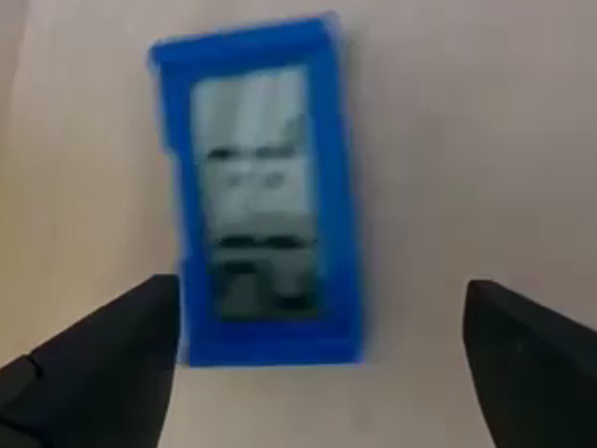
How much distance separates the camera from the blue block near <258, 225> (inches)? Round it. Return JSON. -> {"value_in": 5}
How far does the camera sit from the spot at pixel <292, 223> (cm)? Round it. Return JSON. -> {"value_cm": 12}
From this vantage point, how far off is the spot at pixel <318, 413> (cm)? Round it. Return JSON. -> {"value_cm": 13}
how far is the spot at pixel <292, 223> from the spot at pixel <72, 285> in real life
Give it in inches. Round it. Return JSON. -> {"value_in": 2}
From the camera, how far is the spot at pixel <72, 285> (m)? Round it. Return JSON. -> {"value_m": 0.14}
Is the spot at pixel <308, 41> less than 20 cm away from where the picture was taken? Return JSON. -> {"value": true}
